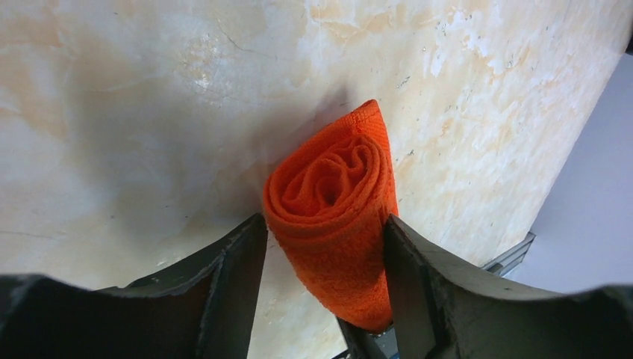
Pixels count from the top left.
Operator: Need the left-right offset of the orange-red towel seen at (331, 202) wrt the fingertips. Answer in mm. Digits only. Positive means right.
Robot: +4
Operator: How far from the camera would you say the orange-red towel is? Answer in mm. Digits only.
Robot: 131
